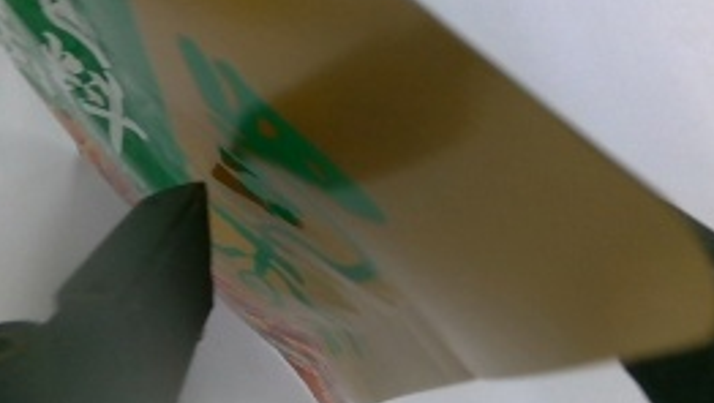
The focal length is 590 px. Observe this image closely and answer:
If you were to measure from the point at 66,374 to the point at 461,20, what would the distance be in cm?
28.1

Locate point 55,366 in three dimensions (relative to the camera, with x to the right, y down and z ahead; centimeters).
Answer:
(-3.0, 1.7, 5.9)

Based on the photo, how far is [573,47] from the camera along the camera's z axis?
11.98 inches

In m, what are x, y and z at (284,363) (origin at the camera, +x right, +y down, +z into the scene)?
(-0.029, 0.066, 0.241)

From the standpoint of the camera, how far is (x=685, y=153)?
290 millimetres

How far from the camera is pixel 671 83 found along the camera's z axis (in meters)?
0.303

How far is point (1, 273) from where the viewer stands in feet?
0.796

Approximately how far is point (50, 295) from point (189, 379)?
6.8 cm

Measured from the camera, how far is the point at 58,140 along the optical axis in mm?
264

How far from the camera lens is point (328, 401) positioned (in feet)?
0.726

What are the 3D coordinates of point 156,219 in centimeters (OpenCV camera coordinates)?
(-2.9, 0.2, 8.4)

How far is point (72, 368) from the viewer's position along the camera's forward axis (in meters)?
0.061

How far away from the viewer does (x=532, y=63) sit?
299 millimetres

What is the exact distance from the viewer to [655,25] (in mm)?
313
